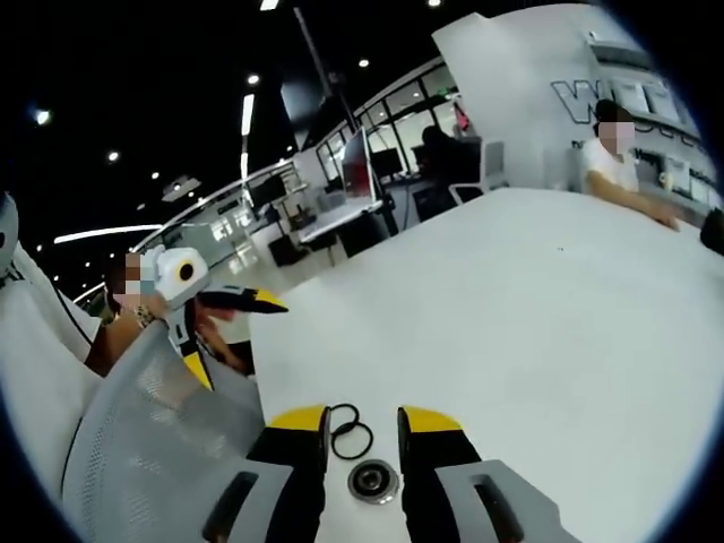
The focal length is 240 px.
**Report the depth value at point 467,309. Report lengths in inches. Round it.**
13 inches

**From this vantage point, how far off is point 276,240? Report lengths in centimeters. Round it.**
350 centimeters

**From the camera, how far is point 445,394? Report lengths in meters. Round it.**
0.22 meters

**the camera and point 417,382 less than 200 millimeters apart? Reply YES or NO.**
NO

